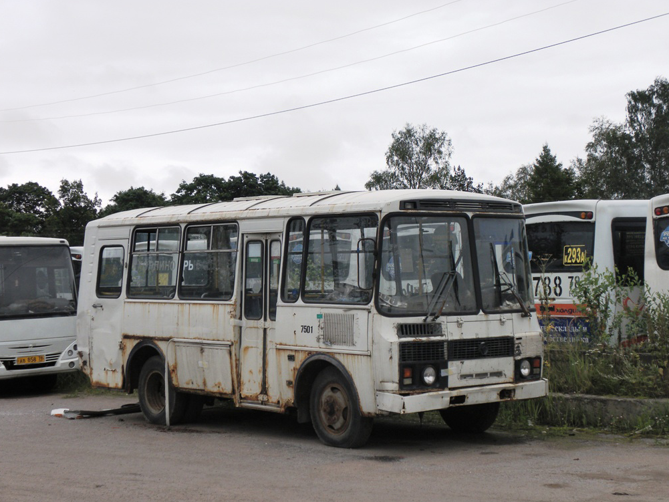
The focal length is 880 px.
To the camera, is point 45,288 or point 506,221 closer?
point 506,221

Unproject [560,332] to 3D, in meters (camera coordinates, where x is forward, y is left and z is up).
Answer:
(13.09, -3.38, -1.22)

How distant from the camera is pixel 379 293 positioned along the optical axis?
359 inches

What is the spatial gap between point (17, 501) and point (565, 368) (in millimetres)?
6933

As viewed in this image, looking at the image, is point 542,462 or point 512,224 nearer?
point 542,462

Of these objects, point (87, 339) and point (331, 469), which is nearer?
point (331, 469)

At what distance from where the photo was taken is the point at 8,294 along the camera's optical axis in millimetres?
16771

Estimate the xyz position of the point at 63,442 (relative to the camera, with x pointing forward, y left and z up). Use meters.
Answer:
(10.85, 3.36, -2.37)

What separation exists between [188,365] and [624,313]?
5982 mm

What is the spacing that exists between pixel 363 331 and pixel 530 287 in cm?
226

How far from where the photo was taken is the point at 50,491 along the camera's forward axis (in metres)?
7.77

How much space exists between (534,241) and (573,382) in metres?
7.09

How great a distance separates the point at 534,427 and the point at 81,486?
5.56 meters

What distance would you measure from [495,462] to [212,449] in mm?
3286

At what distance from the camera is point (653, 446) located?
936 cm

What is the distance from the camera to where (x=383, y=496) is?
7213 millimetres

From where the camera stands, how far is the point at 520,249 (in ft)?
33.4

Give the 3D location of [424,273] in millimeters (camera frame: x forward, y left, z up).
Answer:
(9272, -949, -241)

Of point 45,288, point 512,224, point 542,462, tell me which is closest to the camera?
point 542,462

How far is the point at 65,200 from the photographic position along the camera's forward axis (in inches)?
2218

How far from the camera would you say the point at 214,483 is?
26.1 ft

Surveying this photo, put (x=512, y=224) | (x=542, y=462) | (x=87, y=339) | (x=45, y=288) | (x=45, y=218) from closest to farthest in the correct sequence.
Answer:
(x=542, y=462) → (x=512, y=224) → (x=87, y=339) → (x=45, y=288) → (x=45, y=218)

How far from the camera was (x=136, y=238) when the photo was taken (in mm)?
12762
